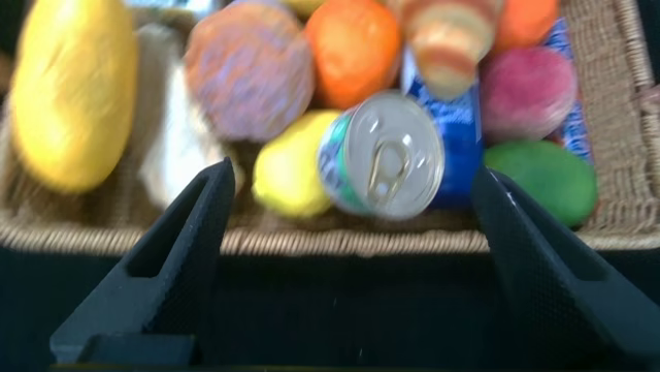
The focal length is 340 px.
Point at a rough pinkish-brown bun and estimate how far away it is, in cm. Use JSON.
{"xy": [249, 55], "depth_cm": 16.5}
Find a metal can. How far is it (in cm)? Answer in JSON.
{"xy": [382, 151], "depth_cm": 16.3}
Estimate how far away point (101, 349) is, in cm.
6.1
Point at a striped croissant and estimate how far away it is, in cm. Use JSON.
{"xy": [450, 26], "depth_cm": 17.9}
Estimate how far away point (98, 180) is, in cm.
18.9
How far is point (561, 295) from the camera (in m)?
0.079
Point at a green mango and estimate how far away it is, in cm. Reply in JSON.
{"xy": [551, 174], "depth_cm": 20.5}
